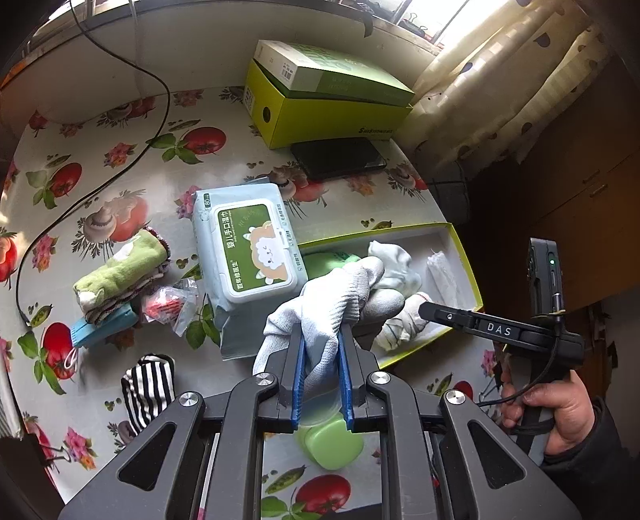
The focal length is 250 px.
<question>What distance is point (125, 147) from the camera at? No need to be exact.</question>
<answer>The estimated depth of point (125, 147) from the camera is 259 millimetres.</answer>
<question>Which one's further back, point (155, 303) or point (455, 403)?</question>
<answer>Of point (155, 303) and point (455, 403), the more remote from the camera is point (155, 303).</answer>
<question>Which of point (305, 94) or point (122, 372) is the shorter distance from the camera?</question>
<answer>Of point (305, 94) and point (122, 372), the lower depth value goes to point (122, 372).</answer>
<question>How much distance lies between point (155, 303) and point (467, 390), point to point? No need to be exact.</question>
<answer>The distance of point (155, 303) from point (467, 390) is about 449 millimetres.</answer>
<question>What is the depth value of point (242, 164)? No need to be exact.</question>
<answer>The estimated depth of point (242, 164) from the camera is 317 millimetres.</answer>
